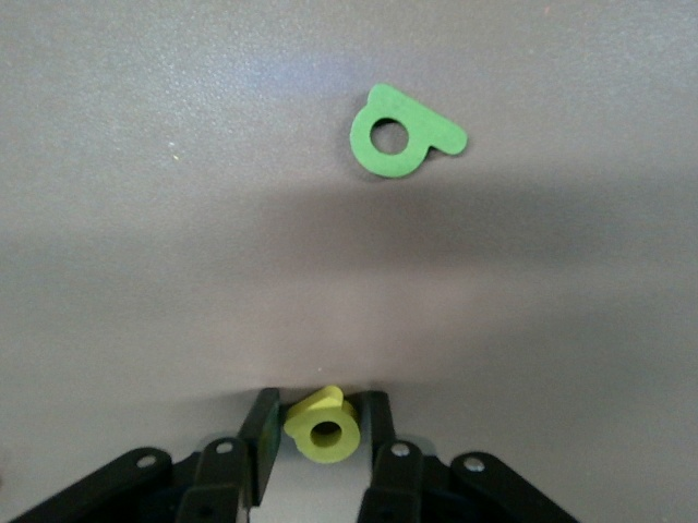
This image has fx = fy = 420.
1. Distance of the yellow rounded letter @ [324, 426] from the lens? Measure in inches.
The camera is 6.2 inches from the yellow rounded letter @ [324, 426].
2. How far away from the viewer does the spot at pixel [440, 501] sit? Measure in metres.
About 0.105 metres from the camera.
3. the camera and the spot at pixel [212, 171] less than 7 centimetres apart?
No.
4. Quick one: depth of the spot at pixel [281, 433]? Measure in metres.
About 0.160 metres.
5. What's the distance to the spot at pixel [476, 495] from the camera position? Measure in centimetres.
Roughly 9.9 centimetres.
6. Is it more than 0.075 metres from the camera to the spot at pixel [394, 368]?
Yes.
